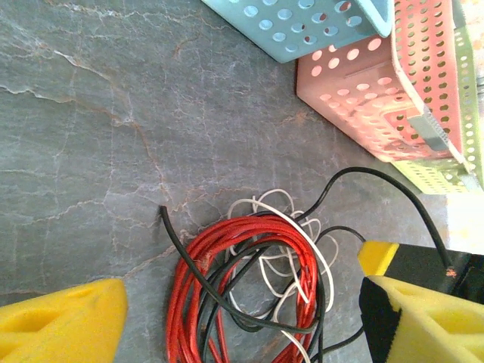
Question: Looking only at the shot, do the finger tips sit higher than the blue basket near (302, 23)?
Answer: No.

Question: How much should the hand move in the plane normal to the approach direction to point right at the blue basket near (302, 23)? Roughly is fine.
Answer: It's 0.04 m right and 0.08 m up in the gripper's frame.

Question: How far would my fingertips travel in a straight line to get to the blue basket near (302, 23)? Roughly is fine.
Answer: 0.17 m in a straight line.

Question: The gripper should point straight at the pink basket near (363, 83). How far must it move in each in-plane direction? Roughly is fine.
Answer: That's 0.09 m right and 0.04 m up.

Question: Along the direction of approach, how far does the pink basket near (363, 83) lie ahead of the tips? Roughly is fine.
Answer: Around 0.16 m to go.

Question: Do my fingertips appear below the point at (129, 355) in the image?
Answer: No.

